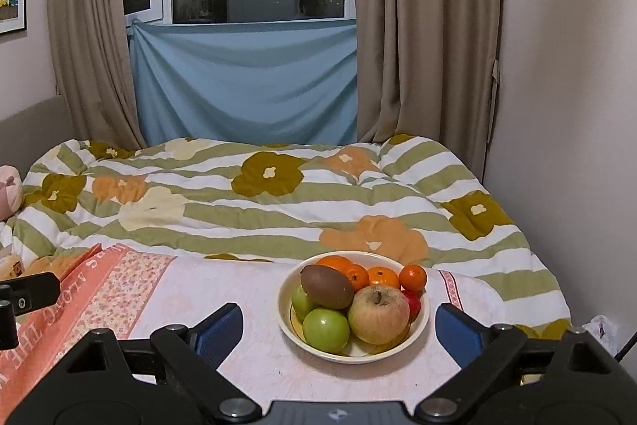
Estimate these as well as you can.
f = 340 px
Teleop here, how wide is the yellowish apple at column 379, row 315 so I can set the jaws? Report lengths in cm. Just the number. 7.1
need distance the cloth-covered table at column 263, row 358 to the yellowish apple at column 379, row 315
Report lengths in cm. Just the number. 15.0
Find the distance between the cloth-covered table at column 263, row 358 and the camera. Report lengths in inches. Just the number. 15.3
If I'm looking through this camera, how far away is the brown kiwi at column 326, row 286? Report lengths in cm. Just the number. 38.3
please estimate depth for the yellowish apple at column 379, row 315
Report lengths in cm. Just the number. 37.0
